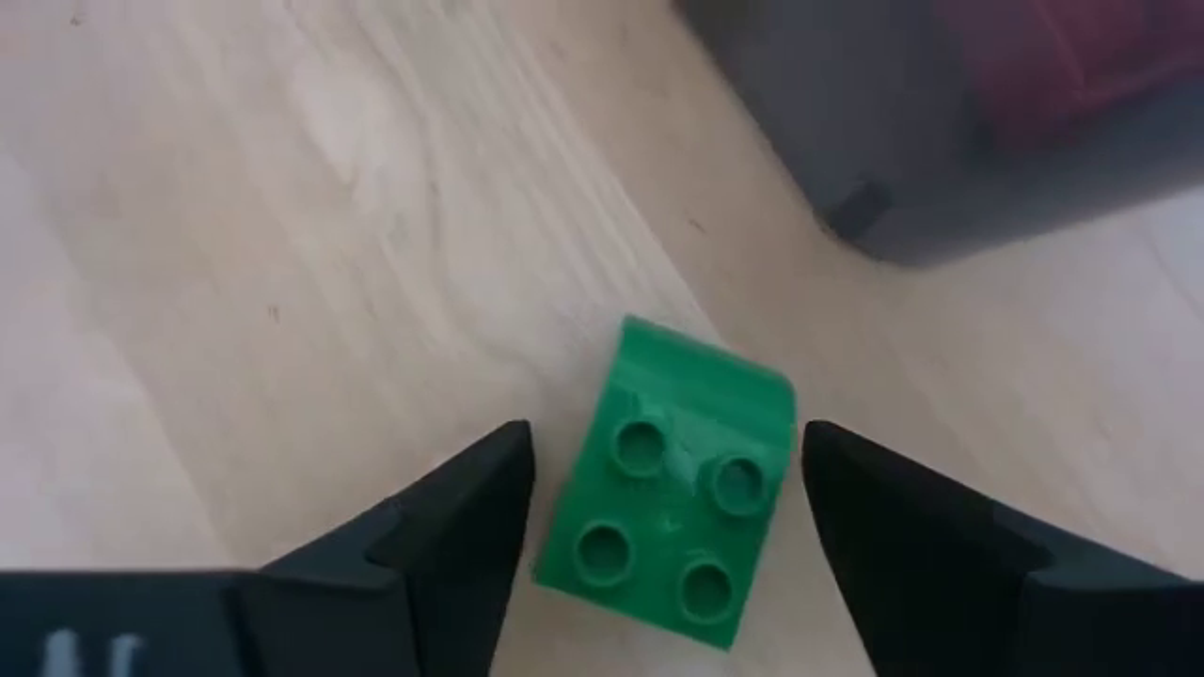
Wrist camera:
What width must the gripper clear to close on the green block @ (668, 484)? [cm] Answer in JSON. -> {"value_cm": 2.9}
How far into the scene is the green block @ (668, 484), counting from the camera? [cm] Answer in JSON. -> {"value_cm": 8.6}
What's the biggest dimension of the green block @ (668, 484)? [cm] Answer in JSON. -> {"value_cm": 4.0}
